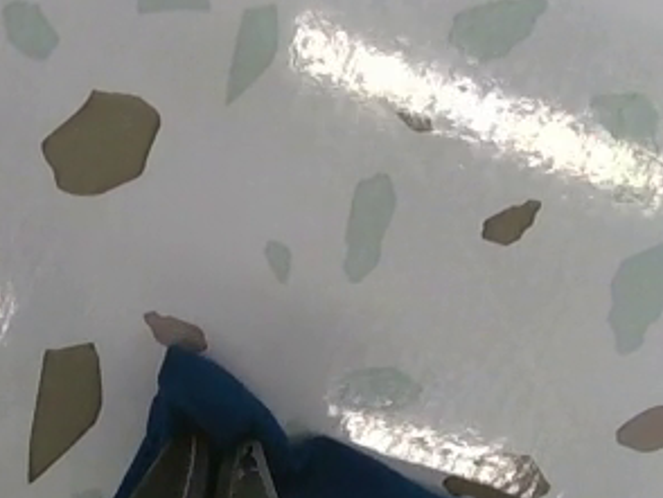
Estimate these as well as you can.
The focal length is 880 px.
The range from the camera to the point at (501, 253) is 148 mm.
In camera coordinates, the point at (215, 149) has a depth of 138 mm.
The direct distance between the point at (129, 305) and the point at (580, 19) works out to 84 mm.
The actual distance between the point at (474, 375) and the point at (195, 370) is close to 48 mm.
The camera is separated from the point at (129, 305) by 141 mm.
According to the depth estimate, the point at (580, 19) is 141 mm from the camera.
